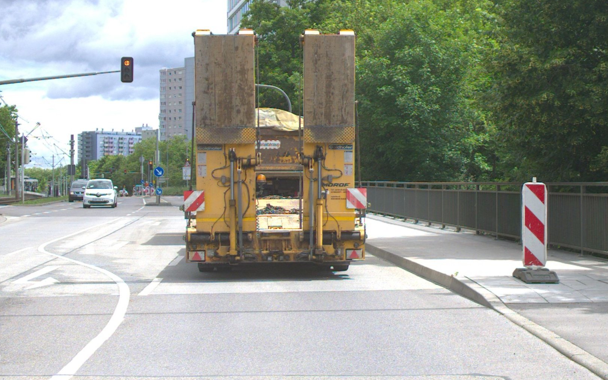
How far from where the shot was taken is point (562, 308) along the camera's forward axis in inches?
547

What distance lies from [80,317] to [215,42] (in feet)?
17.2

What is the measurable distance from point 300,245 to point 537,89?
6754 millimetres

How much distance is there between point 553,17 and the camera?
22868mm

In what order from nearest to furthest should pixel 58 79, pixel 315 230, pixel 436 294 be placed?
pixel 436 294, pixel 315 230, pixel 58 79

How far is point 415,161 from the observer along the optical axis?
5456cm

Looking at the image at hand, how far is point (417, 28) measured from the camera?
55.2 metres

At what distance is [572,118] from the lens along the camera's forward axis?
22390 mm

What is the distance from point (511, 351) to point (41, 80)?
43.8 m

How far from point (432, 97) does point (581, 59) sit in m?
29.9

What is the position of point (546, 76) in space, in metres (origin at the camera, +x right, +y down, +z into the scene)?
(4.19, -1.95, 22.07)

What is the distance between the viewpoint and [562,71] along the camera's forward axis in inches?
892

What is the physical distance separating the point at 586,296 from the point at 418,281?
3.97 meters

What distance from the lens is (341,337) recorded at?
38.9 feet

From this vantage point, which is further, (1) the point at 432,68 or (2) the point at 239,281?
(1) the point at 432,68

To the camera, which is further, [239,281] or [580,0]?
[580,0]

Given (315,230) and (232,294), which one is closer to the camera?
(232,294)

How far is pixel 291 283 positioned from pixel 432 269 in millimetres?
2283

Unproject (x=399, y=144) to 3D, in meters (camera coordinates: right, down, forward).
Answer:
(4.04, -1.90, 54.44)

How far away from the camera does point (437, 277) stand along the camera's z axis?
1832cm

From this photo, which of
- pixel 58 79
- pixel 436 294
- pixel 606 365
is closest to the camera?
pixel 606 365

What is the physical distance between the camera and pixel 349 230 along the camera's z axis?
17802 mm

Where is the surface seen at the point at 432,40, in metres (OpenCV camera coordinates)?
(5.45, -6.28, 54.15)
